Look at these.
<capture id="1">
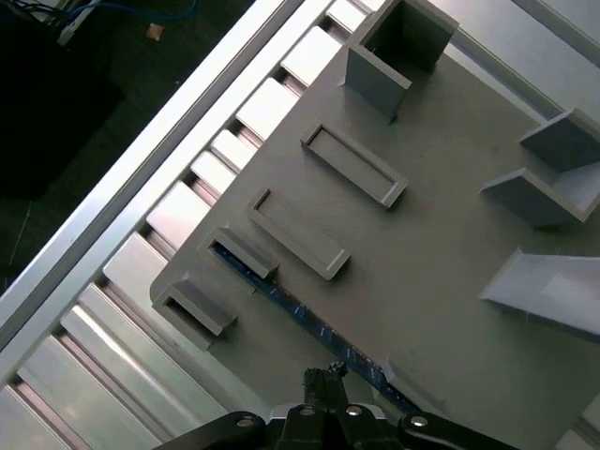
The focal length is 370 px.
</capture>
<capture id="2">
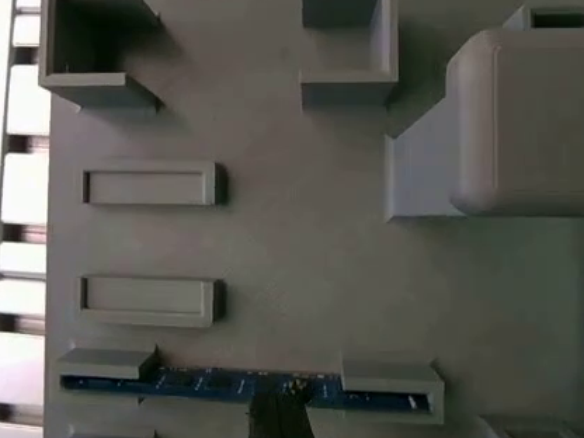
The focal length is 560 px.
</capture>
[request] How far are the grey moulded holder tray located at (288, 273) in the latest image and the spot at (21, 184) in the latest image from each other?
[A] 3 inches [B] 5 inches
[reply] [B] 5 inches
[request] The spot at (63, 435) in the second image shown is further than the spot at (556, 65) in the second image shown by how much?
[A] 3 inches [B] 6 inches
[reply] [B] 6 inches
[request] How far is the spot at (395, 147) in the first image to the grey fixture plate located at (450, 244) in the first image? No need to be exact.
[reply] 2 inches.
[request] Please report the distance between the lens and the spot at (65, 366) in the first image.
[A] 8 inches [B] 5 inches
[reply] [A] 8 inches
